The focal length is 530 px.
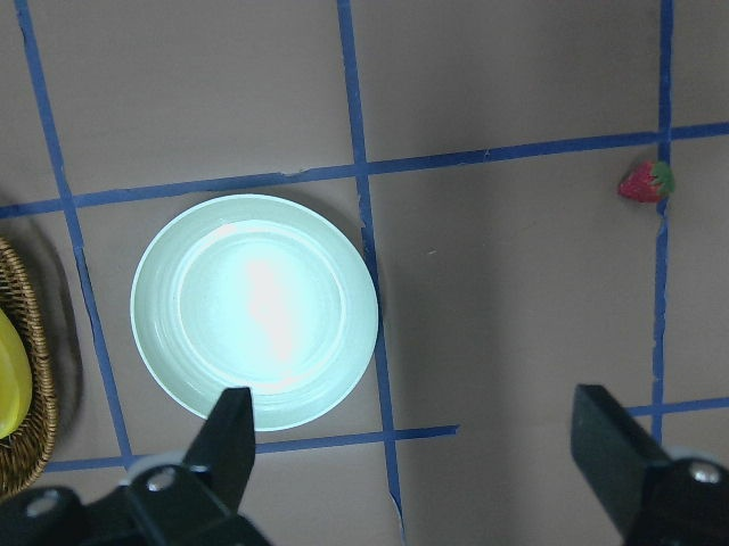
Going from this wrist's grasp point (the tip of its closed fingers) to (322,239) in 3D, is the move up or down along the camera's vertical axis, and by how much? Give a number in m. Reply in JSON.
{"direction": "up", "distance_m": 0.064}

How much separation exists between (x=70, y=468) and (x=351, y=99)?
1.360 ft

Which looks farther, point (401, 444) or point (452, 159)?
point (401, 444)

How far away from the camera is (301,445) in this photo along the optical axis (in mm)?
479

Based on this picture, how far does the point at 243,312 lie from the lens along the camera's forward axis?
0.444m

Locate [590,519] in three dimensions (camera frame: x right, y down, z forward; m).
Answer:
(0.203, 0.233, 0.498)

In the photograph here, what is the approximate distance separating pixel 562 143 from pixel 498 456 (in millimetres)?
278

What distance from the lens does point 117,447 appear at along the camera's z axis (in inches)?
18.91

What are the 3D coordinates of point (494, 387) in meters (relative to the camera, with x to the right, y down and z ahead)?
(0.106, 0.102, 0.466)

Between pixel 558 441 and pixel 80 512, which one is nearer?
pixel 80 512

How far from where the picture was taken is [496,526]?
1.638 ft

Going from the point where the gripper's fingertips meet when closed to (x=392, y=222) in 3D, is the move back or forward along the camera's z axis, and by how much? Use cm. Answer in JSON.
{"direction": "forward", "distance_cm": 27.3}

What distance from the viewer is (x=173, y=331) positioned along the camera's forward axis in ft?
1.450

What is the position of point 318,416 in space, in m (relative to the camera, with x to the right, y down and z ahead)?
(-0.046, 0.121, 0.444)

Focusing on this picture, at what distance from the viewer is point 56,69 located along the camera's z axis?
405 millimetres

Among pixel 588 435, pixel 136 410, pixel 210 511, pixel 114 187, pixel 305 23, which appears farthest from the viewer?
pixel 136 410

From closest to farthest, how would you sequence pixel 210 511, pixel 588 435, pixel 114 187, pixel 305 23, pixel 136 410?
1. pixel 210 511
2. pixel 588 435
3. pixel 305 23
4. pixel 114 187
5. pixel 136 410

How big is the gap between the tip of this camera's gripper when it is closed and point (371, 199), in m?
0.286

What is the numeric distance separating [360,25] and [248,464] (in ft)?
1.147

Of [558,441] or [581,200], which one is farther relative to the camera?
[558,441]

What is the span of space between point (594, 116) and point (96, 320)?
439 millimetres

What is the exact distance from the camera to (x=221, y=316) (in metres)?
0.444

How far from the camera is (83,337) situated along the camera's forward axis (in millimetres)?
456

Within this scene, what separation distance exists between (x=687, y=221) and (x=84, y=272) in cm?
49.7

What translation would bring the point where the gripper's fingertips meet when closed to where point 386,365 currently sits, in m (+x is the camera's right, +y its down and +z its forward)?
(0.000, 0.043, 0.302)

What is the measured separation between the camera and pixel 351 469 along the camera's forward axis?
485 mm

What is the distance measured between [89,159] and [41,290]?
0.120 m
